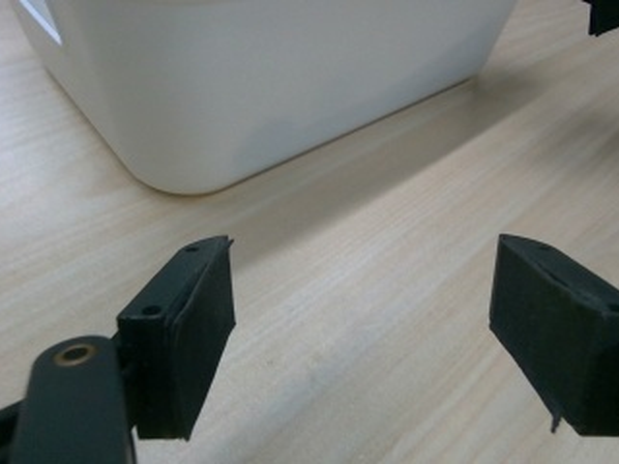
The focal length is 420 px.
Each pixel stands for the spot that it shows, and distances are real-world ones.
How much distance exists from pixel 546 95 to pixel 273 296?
0.854ft

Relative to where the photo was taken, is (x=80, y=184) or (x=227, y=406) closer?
(x=227, y=406)

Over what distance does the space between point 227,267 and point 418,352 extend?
0.320ft

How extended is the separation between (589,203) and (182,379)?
0.24 m

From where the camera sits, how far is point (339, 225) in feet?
0.65

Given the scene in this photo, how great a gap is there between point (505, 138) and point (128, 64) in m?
0.22

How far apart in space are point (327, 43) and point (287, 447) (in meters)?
0.15

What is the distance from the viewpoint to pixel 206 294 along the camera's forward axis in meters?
0.08

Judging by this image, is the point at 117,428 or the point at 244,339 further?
the point at 244,339

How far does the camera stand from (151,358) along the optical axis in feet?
0.23

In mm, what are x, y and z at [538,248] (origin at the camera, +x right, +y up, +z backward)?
(49, -3, -87)

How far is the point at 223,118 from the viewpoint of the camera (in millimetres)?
166

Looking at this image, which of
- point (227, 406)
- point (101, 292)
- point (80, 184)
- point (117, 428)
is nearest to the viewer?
point (117, 428)

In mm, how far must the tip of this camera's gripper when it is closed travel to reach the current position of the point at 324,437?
67

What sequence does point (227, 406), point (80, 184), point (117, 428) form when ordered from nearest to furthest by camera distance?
point (117, 428) → point (227, 406) → point (80, 184)

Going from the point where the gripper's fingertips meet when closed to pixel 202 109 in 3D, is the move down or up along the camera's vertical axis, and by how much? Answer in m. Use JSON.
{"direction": "up", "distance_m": 0.053}

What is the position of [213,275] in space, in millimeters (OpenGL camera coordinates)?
(-20, -9, -88)

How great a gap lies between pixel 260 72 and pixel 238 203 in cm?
6.3

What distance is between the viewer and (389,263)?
7.35 inches

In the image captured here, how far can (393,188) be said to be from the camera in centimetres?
21.7

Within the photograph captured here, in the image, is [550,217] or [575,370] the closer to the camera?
[575,370]

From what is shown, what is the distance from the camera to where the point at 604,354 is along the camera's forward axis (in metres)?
0.07

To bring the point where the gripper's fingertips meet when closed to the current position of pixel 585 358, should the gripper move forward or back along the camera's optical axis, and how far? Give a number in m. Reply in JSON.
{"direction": "back", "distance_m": 0.046}

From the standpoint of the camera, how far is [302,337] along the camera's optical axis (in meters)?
0.16

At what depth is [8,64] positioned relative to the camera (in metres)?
0.24

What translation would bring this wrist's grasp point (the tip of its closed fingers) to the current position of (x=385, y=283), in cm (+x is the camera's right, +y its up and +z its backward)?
(1.8, -1.5, -6.7)

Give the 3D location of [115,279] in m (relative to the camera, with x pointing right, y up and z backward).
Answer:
(-0.075, -0.018, -0.167)
